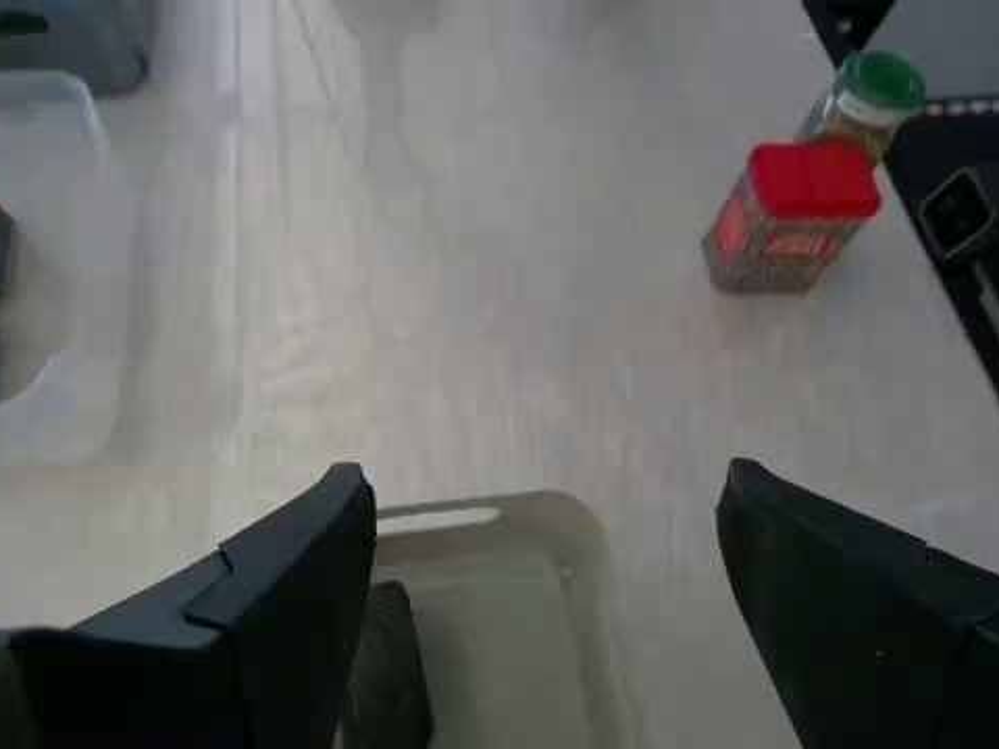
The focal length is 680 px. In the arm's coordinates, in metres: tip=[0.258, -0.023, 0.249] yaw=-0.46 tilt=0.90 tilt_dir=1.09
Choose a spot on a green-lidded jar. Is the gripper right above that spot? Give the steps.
Green-lidded jar: at (873, 100)
Going straight down, the gripper lands at: (494, 690)
Gap right in the picture ≈ 0.198 m
Gap up in the picture ≈ 0.269 m
Picture right, in the arm's axes = (cos(yaw), sin(yaw)) = (cos(-0.46), sin(-0.46)) = (0.896, -0.444)
Picture up, in the arm's axes = (-sin(yaw), cos(yaw)) = (0.444, 0.896)
Move = gap right × picture right + gap up × picture up = 0.198 × (0.896, -0.444) + 0.269 × (0.444, 0.896) = (0.297, 0.153) m
New position = tip + move = (0.258, -0.023) + (0.297, 0.153) = (0.555, 0.130) m
Distance to move = √(0.297² + 0.153²) = 0.334 m
Lined up (within 0.02 m)? 0.334 ≥ 0.02, so no
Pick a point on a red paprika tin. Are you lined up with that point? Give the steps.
Red paprika tin: at (802, 200)
Going straight down, the gripper lands at: (494, 690)
Gap right in the picture ≈ 0.159 m
Gap up in the picture ≈ 0.220 m
Picture right, in the arm's axes = (cos(yaw), sin(yaw)) = (cos(-0.46), sin(-0.46)) = (0.896, -0.444)
Picture up, in the arm's axes = (-sin(yaw), cos(yaw)) = (0.444, 0.896)
Move = gap right × picture right + gap up × picture up = 0.159 × (0.896, -0.444) + 0.220 × (0.444, 0.896) = (0.240, 0.127) m
New position = tip + move = (0.258, -0.023) + (0.240, 0.127) = (0.498, 0.104) m
Distance to move = √(0.240² + 0.127²) = 0.272 m
Lined up (within 0.02 m)? 0.272 ≥ 0.02, so no
